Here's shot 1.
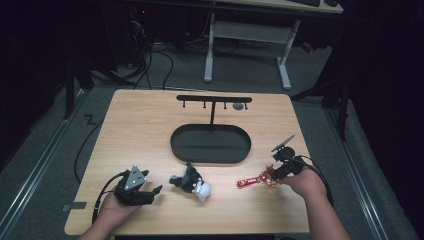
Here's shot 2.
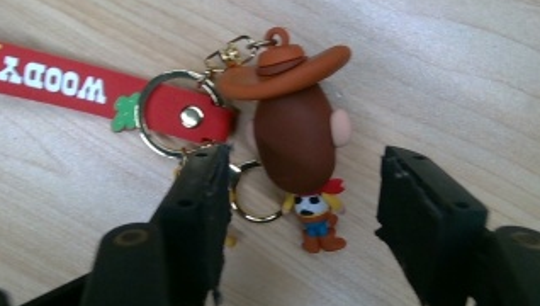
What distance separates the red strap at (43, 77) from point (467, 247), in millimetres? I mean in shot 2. 130 mm.
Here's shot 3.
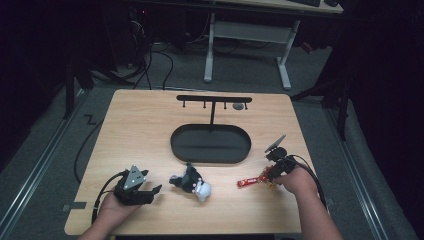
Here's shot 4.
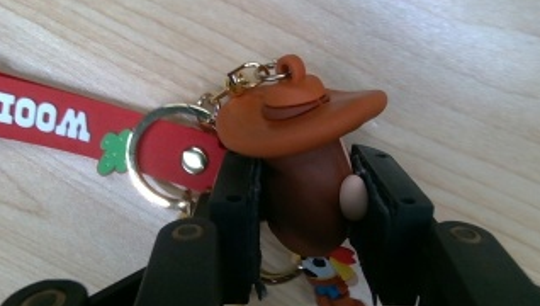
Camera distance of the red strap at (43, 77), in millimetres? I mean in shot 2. 120 mm.
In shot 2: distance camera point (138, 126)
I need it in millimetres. 126 mm.
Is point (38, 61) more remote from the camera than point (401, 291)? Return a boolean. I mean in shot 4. True
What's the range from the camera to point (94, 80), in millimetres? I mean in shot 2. 123 mm.
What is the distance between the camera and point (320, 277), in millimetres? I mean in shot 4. 93 mm.
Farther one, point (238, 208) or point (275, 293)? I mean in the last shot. Point (275, 293).
